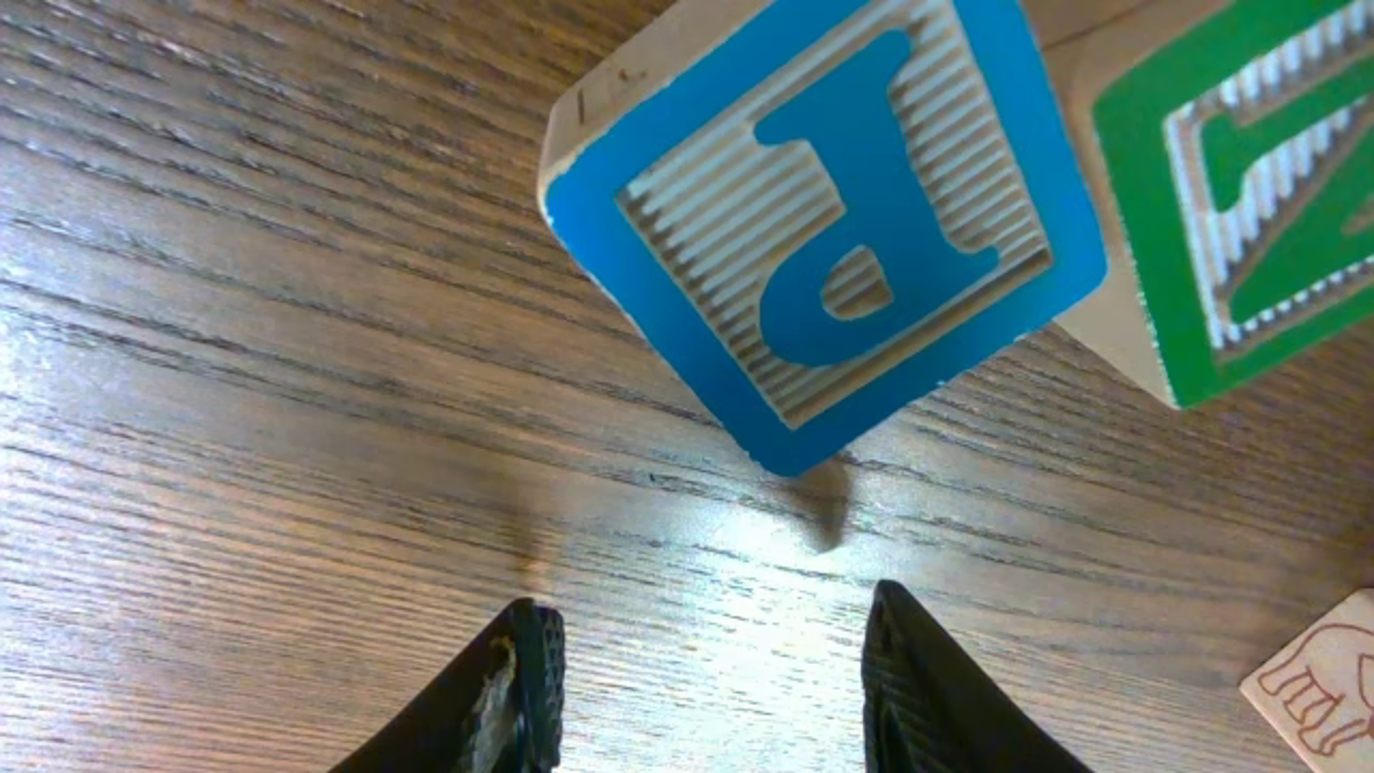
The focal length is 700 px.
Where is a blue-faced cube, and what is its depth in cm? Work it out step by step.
Position in the image: (812, 194)
Edges: (624, 309), (1038, 56)
Size in pixels = sqrt((1038 - 624)^2 + (309 - 56)^2) = 485 px
Physical size ≈ 3.0 cm
Depth = focal length * physical size / size in pixels = 700 * 3.0 / 485 = 4.3 cm
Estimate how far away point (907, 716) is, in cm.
7.6
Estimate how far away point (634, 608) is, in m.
0.10
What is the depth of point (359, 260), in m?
0.07
